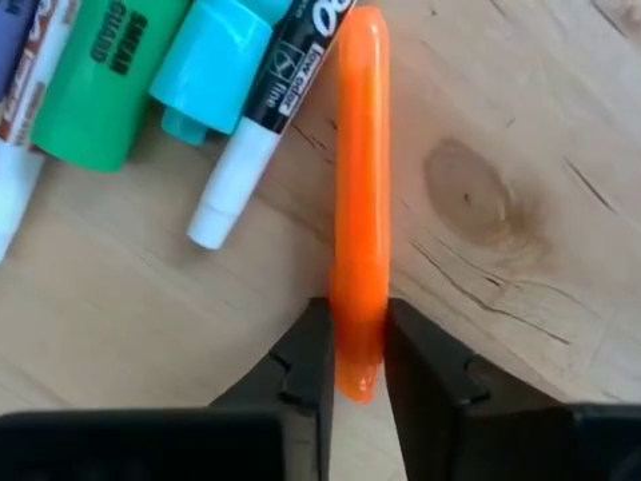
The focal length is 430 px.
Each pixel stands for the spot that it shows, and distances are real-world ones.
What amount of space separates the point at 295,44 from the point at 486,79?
1.35 inches

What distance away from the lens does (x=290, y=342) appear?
7.8cm

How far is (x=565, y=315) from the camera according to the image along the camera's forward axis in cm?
8.7

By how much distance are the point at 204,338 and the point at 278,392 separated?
33 mm

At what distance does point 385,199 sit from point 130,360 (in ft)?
0.203

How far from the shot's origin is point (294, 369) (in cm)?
6.9

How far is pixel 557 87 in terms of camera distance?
7.7 centimetres

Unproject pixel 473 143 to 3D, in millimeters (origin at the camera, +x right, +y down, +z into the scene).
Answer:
(28, -18, 80)

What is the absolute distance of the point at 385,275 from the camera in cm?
8.7

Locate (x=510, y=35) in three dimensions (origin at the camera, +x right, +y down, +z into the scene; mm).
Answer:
(33, -36, 75)

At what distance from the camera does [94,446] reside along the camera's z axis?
3.6 cm

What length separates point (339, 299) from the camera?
0.088m

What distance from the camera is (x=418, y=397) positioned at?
7.4cm

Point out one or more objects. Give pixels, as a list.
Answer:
- orange marker (362, 174)
